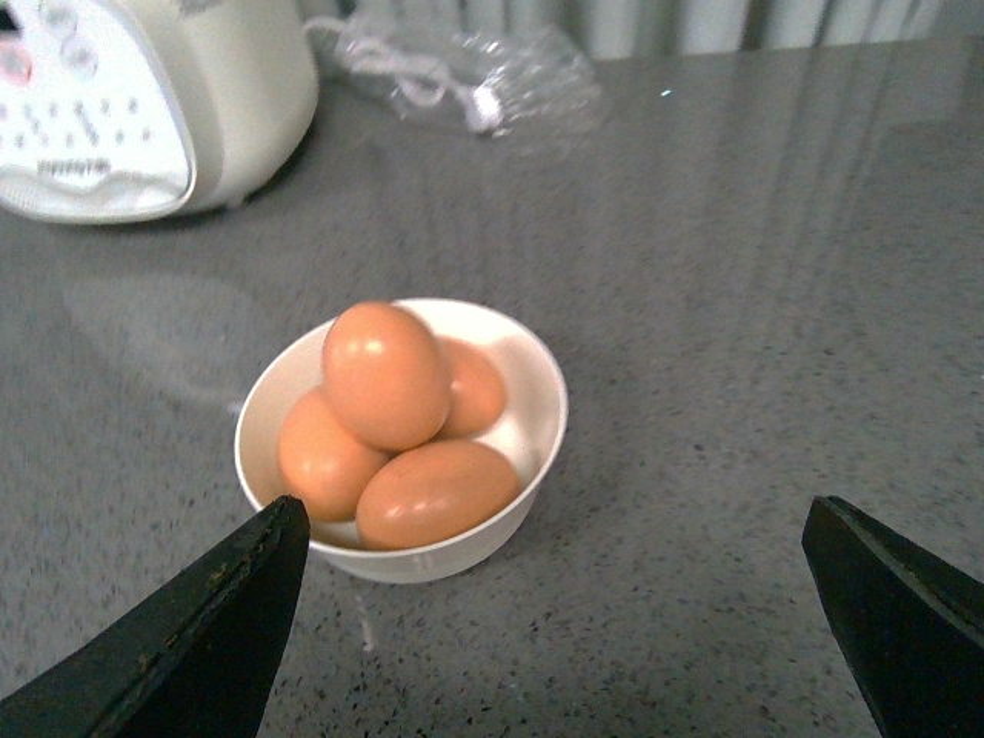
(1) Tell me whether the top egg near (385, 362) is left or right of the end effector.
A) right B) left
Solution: B
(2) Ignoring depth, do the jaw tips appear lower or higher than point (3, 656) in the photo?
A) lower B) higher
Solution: B
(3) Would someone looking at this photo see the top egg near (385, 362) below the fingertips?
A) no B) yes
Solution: A
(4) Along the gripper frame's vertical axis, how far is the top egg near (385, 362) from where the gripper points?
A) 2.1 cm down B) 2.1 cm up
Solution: A
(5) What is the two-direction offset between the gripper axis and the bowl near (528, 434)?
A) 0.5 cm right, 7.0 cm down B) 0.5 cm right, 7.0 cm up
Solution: A
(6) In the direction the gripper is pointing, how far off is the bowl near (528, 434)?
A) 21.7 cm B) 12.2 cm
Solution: B
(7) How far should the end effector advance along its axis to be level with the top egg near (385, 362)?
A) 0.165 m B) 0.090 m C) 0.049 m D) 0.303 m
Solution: B
